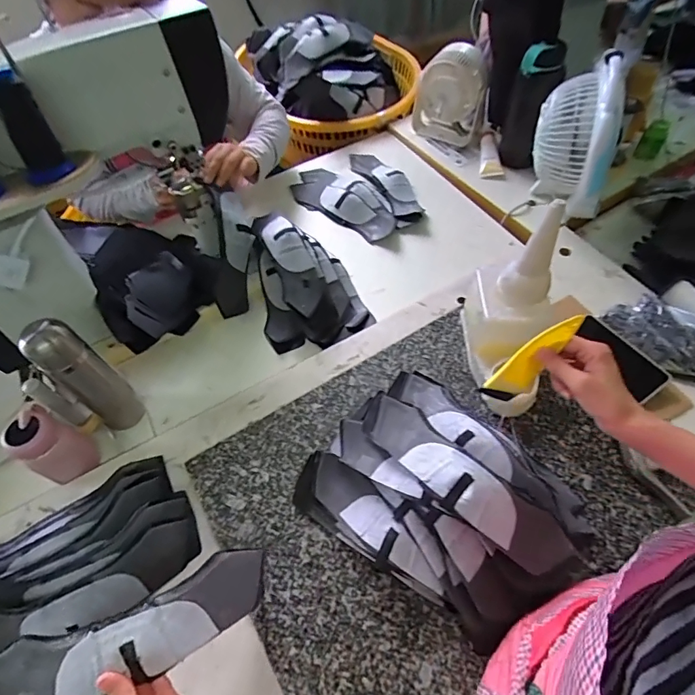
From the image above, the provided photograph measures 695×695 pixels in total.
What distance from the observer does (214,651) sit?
1.838ft

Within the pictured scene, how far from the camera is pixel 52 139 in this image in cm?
58.9

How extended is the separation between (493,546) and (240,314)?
594 mm

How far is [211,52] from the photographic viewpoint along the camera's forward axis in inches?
26.05

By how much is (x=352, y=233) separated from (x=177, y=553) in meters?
0.698

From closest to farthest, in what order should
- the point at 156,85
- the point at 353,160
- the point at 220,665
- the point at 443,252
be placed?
the point at 220,665, the point at 156,85, the point at 443,252, the point at 353,160

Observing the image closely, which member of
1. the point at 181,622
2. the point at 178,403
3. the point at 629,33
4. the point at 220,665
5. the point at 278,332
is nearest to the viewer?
the point at 181,622

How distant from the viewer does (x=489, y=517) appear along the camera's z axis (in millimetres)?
511

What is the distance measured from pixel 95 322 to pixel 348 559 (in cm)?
60.3

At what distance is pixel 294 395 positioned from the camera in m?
0.763

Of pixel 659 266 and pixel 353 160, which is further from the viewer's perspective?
pixel 353 160

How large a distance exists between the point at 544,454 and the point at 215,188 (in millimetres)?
726

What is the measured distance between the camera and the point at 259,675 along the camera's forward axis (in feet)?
1.816

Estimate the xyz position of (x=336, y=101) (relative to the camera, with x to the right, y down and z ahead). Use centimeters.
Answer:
(-2.8, -64.5, 117.5)

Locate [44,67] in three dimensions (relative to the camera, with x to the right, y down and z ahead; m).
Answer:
(-0.441, -0.409, 0.653)

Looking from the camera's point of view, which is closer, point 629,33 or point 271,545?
point 271,545

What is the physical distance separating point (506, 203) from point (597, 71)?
0.927 feet

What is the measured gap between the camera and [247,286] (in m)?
0.884

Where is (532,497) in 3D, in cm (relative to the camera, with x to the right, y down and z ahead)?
(22.9, 18.6, 55.5)

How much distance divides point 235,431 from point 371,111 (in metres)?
0.974

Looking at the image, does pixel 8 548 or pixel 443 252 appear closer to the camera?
pixel 8 548

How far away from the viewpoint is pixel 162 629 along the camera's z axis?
0.466m

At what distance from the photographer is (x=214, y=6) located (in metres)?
2.131
